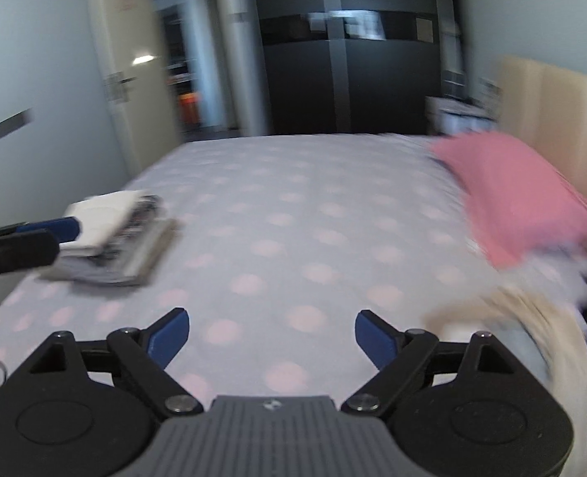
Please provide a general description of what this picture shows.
The picture shows an open black and blue gripper in front of a bed with a pale, polka-dotted sheet, with folded fabric on the left and a pink pillow-like item on the right.
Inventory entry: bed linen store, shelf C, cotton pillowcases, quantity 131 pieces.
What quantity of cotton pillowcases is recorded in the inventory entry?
The recorded quantity is 131 pieces.
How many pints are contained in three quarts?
Six pints.
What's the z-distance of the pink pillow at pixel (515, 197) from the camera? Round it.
76 centimeters.
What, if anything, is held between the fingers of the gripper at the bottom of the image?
The gripper is open and is not holding anything.
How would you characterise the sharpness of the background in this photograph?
Blurry and out of focus.
